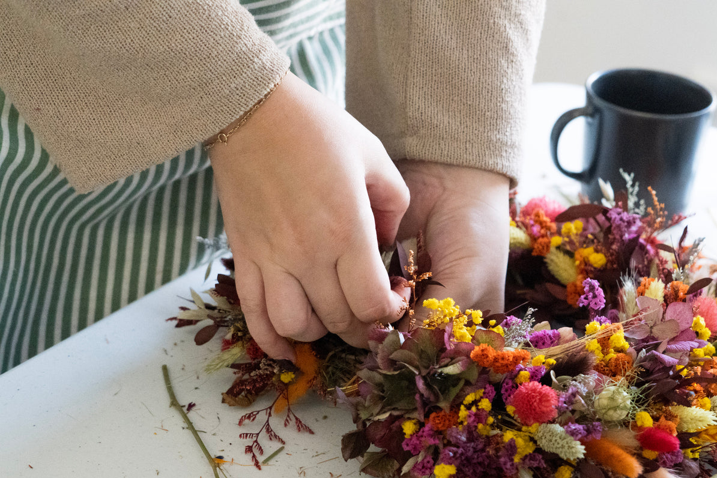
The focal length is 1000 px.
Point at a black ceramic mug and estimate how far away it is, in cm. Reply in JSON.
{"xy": [639, 133], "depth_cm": 70.1}
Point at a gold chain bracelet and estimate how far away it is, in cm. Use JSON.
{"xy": [247, 116], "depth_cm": 52.9}
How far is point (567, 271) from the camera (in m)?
0.619
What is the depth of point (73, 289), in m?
0.700
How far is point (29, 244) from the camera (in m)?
0.648
